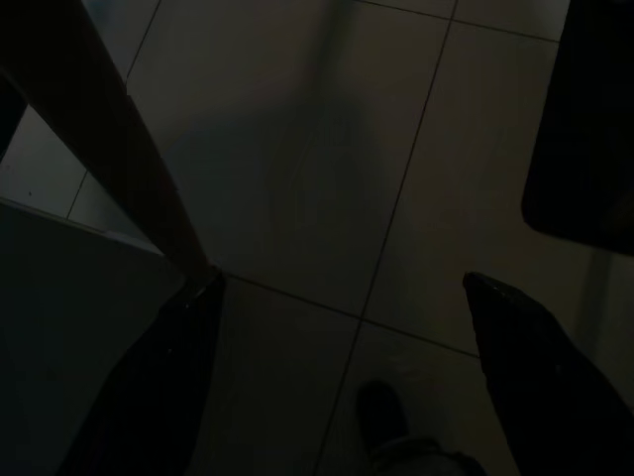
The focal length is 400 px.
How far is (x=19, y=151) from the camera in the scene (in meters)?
0.79

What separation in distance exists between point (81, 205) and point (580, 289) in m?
0.89

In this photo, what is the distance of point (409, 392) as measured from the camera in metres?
0.62

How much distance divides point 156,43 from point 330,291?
623 millimetres

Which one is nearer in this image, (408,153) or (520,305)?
(520,305)

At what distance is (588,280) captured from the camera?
628mm

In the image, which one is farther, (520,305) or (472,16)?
(472,16)

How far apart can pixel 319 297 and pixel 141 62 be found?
0.60 meters

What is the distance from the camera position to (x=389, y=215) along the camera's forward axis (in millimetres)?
691

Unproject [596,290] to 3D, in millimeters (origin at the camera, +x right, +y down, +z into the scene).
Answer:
(444, 80, 621)

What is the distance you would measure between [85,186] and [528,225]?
81.3 centimetres

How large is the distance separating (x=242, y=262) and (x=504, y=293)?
631 millimetres

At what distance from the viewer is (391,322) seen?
0.65 m

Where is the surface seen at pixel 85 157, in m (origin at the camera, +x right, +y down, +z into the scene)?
(-0.139, -0.050, 0.237)

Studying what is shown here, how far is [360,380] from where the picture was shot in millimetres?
635

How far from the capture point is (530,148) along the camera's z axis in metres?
0.69

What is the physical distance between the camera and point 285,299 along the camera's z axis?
0.68 metres

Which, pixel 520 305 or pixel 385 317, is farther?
pixel 385 317

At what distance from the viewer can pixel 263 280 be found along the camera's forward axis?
686 millimetres

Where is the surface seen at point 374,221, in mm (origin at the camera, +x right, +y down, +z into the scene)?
(101, -31, 691)

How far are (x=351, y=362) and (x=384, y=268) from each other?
164 mm
